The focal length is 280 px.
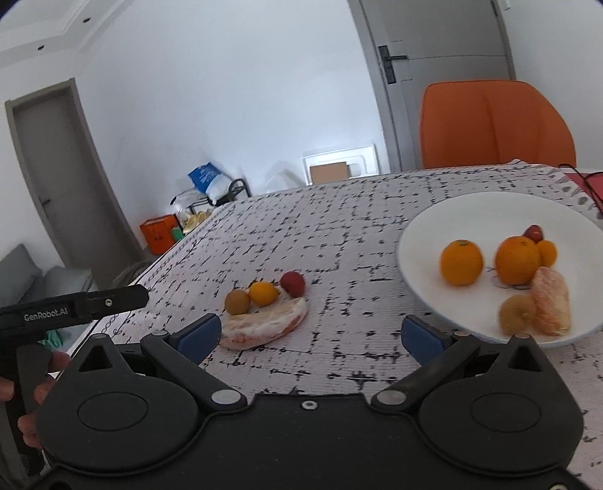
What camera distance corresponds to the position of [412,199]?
0.365 metres

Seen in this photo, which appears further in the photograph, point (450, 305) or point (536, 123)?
point (536, 123)

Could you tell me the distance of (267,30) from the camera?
1.320 meters

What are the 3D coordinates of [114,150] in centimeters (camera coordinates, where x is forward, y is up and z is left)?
(208.0, 93.6, 185.9)

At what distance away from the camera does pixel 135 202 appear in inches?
92.94

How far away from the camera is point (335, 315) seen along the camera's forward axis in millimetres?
228

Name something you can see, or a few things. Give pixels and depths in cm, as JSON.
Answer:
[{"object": "brown kiwi", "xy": [237, 302], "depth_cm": 25.5}, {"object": "peeled pomelo segment", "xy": [264, 324], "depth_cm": 21.5}, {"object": "red plum", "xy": [293, 284], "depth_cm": 25.7}, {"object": "patterned tablecloth", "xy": [339, 226], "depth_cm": 35.0}]

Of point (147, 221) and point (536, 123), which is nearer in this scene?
point (536, 123)

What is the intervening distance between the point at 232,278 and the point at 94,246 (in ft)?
8.252

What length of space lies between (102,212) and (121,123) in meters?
0.836

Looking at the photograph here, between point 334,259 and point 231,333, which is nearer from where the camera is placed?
point 231,333

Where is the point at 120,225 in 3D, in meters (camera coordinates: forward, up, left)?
(2.272, 0.227, 1.829)

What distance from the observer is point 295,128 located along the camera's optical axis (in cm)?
165.5

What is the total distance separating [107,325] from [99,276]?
2.399 meters

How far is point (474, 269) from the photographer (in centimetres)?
19.1

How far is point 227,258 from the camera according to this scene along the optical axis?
14.33 inches

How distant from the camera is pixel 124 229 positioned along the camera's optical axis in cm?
230.4
